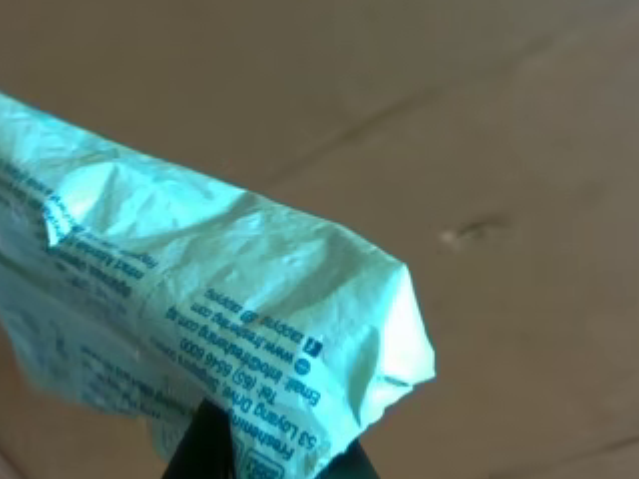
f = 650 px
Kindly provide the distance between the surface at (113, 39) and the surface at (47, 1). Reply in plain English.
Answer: Measured point to point, the surface at (113, 39) and the surface at (47, 1) are 1.0 in apart.
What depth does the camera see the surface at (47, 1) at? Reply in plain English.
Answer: The depth of the surface at (47, 1) is 7.7 in.
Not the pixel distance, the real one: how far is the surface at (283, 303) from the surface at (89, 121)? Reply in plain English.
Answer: The surface at (283, 303) and the surface at (89, 121) are 6.0 in apart.
